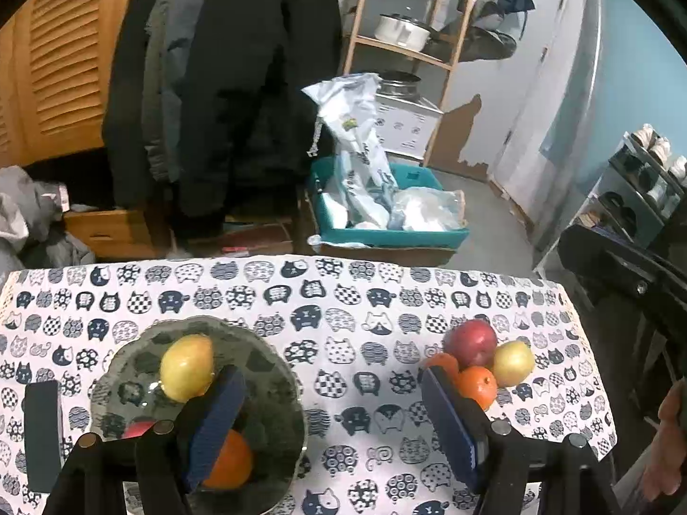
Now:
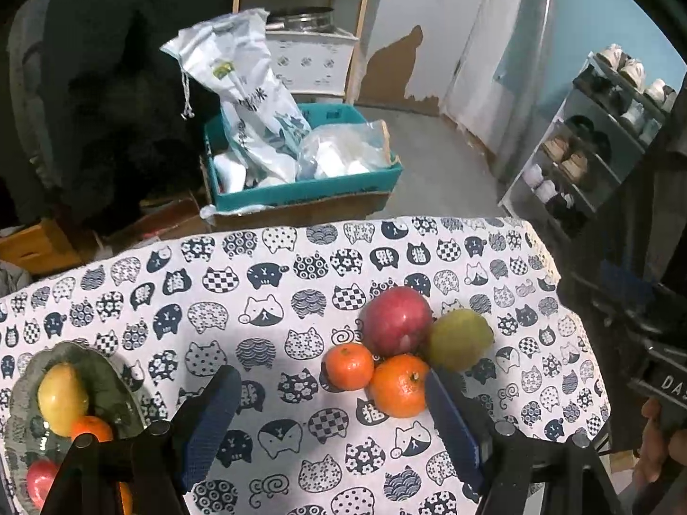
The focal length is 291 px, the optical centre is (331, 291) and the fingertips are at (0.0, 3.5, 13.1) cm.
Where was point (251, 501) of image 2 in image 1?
[367, 464]
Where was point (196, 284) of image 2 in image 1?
[330, 294]
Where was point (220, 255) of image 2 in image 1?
[346, 276]
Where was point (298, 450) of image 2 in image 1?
[400, 429]
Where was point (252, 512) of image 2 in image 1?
[367, 474]
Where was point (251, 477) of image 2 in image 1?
[368, 445]
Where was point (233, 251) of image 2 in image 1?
[357, 275]
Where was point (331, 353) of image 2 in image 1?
[425, 362]
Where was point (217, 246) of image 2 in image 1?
[345, 268]
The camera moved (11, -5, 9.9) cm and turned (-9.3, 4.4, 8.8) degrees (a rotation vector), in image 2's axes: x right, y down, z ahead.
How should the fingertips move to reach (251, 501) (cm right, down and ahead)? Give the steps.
Same point in image 1: (367, 464)
Lens distortion: too large to triangulate
Depth ≈ 19.7 cm
Right of the camera ≈ -6.9 cm
Down from the camera ≈ 18.1 cm
From the fingertips = (right, down, depth) − fingertips = (-6.9, 18.1, 19.7) − (0.0, 3.5, 13.1) = (-6.9, 14.6, 6.6) cm
Would closing now pinch that exact spot? no
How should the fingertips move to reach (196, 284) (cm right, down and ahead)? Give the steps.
Same point in image 1: (330, 294)
Lens distortion: too large to triangulate
Depth ≈ 29.2 cm
Right of the camera ≈ -14.5 cm
Down from the camera ≈ -0.8 cm
From the fingertips = (right, down, depth) − fingertips = (-14.5, -0.8, 29.2) − (0.0, 3.5, 13.1) = (-14.5, -4.3, 16.1) cm
Would closing now pinch that exact spot? no
